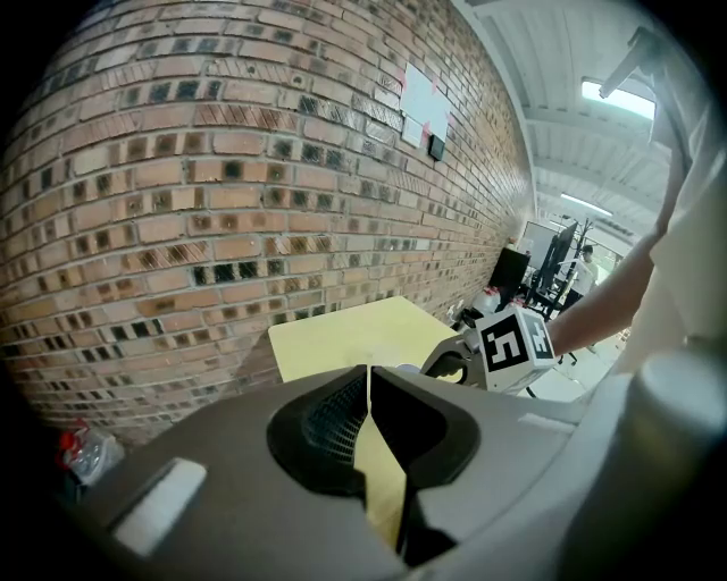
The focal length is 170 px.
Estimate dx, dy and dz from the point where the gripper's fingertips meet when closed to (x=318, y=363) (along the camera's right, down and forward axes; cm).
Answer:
(-12.8, 14.9, 30.1)

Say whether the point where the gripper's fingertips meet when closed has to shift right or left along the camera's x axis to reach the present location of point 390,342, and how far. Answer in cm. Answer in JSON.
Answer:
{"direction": "right", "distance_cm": 7.2}

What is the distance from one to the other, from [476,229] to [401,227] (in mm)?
889

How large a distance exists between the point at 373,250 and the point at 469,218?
832 mm

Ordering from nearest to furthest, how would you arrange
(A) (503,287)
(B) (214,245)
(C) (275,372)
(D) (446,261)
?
(B) (214,245)
(C) (275,372)
(D) (446,261)
(A) (503,287)

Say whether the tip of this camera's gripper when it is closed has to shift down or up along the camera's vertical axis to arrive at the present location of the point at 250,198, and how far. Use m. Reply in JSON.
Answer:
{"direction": "up", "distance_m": 0.253}

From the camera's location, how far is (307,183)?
0.384m

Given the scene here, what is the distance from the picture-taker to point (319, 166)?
380 millimetres

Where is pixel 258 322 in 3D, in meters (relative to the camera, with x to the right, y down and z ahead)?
(-0.325, 0.114, 0.466)

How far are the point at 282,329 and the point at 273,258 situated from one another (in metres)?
0.225

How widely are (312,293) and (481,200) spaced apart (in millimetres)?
1265

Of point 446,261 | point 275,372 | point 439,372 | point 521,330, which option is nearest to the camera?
point 521,330

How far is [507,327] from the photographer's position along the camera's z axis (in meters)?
0.149

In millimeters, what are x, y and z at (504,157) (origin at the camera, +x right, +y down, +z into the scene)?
(1211, -1118, 1023)

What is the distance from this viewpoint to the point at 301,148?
0.332m

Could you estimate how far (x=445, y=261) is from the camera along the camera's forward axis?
40.51 inches

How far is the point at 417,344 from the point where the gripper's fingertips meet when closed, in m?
0.480

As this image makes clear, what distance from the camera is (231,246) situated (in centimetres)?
34.1

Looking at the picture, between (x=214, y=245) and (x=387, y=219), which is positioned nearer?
(x=214, y=245)

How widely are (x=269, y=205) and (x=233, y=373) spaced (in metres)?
0.563

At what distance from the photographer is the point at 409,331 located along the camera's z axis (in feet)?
1.946

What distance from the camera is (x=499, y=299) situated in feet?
6.474

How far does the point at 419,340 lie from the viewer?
1.820 ft

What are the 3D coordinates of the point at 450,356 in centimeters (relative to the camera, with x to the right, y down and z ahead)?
(13.2, 11.1, 23.8)

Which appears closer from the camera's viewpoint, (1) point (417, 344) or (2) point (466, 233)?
(1) point (417, 344)

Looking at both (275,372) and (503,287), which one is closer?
(275,372)

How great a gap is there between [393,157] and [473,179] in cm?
69.2
